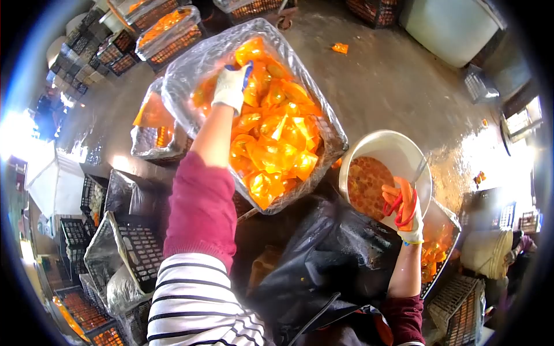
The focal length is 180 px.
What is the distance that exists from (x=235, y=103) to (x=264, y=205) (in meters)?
0.26

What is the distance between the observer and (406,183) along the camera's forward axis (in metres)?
0.34

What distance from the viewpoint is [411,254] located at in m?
0.27

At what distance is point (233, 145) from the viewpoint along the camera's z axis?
429 mm

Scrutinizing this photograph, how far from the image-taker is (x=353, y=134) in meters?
0.87

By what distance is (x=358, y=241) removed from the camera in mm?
321

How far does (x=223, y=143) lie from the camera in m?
0.30

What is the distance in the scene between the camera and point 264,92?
461 millimetres

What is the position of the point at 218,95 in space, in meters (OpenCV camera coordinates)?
(-0.118, -0.144, 0.315)

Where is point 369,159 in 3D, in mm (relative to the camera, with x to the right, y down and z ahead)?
(373, -36, 660)

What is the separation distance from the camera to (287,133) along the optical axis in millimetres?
437

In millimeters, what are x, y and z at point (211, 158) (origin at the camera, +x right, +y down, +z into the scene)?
(-115, -18, 291)

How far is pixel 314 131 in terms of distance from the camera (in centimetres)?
50.9
